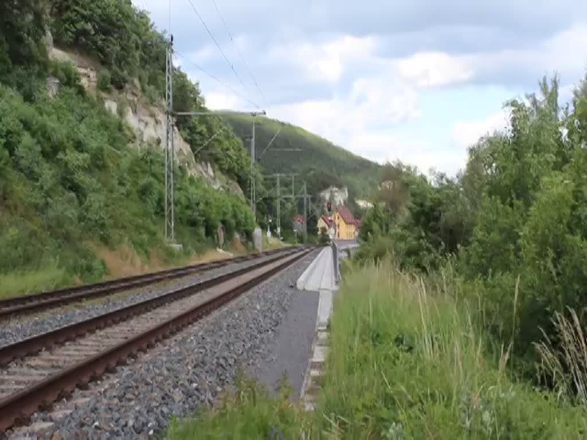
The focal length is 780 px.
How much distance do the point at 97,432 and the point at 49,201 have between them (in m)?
21.8

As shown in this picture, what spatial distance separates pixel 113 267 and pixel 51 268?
23.6 ft

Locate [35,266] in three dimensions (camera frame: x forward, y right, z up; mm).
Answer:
(22641, -7490, -1341)

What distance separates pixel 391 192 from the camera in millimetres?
38375

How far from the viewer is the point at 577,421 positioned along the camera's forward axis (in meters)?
5.43

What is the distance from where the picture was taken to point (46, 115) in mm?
34656

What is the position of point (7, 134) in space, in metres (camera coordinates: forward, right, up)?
(27.94, -10.27, 3.07)

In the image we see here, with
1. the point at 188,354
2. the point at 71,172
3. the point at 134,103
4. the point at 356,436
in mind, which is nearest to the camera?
the point at 356,436

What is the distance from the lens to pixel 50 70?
43.4m

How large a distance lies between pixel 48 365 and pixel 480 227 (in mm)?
6123

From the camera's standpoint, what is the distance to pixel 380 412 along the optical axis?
212 inches

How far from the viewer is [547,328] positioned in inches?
314

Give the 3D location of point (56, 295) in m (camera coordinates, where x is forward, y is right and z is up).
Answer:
(19.69, -5.99, -1.92)

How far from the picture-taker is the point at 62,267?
24.0 metres

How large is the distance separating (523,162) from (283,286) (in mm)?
17028

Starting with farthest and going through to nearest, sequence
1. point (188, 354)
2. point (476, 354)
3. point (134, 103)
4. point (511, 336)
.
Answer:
1. point (134, 103)
2. point (188, 354)
3. point (511, 336)
4. point (476, 354)

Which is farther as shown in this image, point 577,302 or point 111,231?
point 111,231

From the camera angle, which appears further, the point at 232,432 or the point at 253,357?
the point at 253,357

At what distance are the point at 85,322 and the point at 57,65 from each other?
3422cm

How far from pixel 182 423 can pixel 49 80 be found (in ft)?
129

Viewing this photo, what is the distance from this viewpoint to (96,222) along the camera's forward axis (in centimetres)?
3092

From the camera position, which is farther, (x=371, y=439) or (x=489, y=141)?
(x=489, y=141)

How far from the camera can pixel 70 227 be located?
27422 mm
